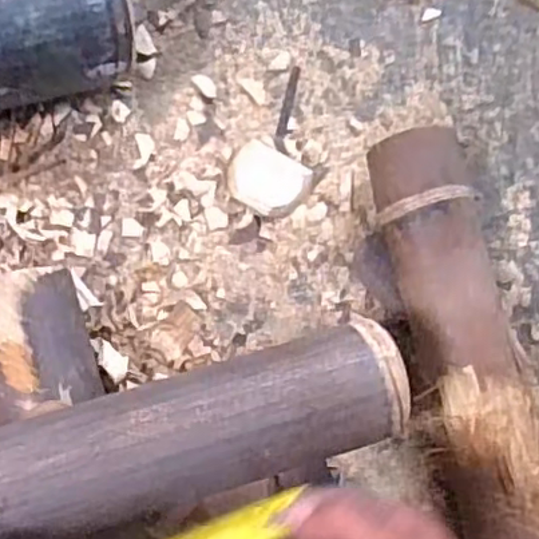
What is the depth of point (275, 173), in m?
0.594
